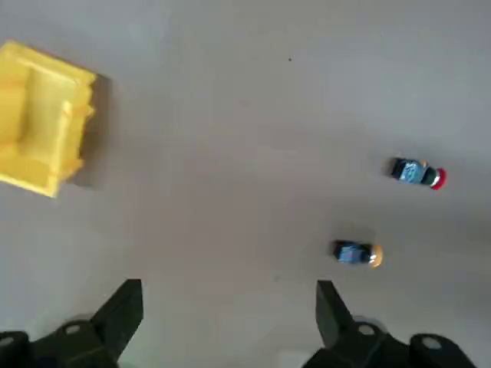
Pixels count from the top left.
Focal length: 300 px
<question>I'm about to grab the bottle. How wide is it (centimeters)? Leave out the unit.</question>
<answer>3.9</answer>
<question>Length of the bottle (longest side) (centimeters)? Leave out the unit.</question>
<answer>9.9</answer>
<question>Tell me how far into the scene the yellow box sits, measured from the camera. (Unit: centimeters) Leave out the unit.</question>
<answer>45.5</answer>
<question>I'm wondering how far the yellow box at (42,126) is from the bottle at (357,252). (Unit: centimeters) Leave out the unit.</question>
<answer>56.5</answer>
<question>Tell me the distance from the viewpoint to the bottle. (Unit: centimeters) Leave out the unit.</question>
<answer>54.0</answer>
